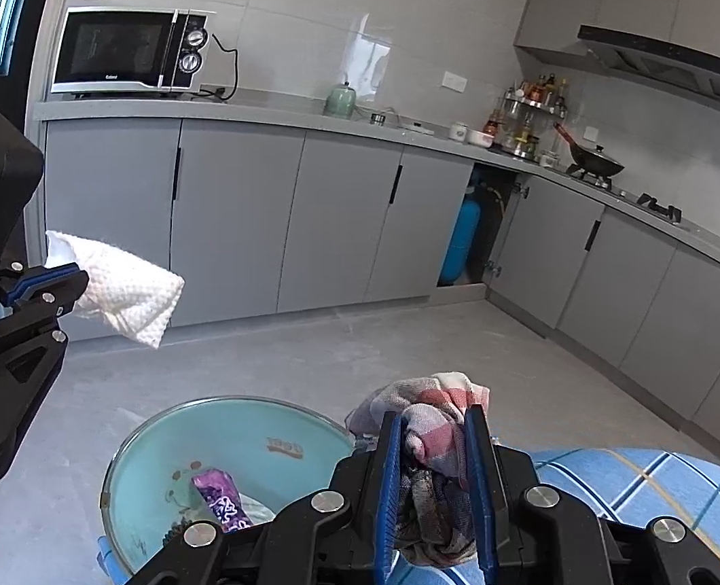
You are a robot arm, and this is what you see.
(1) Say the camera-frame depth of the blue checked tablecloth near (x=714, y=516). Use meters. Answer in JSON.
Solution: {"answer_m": 0.26}
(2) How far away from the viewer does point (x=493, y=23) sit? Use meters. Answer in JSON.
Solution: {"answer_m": 1.96}
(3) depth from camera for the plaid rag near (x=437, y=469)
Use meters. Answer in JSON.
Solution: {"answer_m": 0.11}
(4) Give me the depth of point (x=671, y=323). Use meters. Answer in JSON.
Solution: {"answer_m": 1.38}
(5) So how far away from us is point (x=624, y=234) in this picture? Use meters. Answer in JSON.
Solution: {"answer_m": 1.54}
